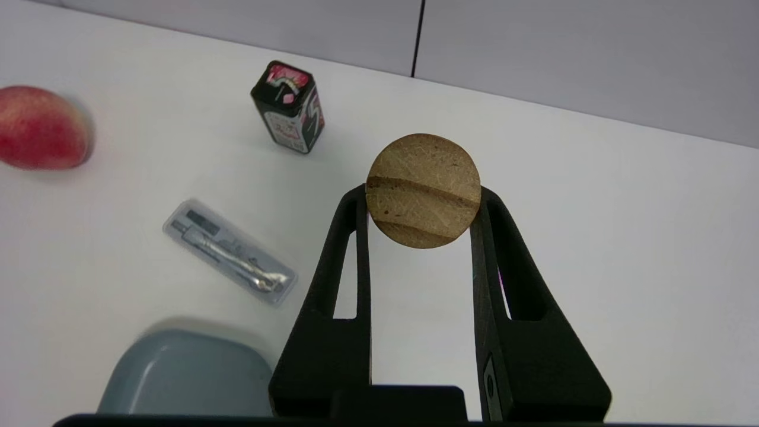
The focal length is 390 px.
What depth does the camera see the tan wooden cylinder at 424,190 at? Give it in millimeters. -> 87 millimeters
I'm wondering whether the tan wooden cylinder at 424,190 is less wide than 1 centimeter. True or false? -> false
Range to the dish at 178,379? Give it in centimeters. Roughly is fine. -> 31 centimeters
